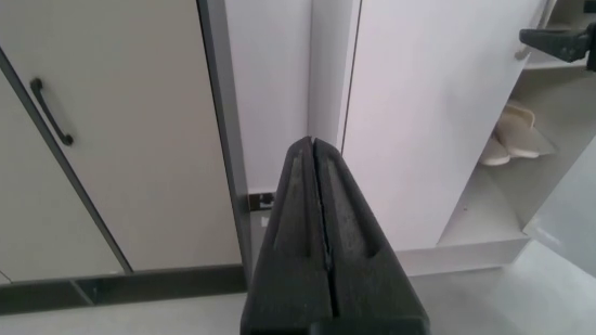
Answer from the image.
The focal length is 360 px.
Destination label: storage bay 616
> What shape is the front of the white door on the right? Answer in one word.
Rectangular
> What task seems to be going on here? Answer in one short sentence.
A cabinet door is being opened or closed by its handle.
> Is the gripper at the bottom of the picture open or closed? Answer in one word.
Closed
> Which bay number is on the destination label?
Storage bay 616
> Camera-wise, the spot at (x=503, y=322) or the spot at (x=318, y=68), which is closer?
The closer one is the spot at (x=318, y=68).
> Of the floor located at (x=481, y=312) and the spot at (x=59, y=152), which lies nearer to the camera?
The spot at (x=59, y=152) is nearer the lens.
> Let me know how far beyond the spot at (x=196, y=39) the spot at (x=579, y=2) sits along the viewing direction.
Roughly 24.3 centimeters farther from the camera.
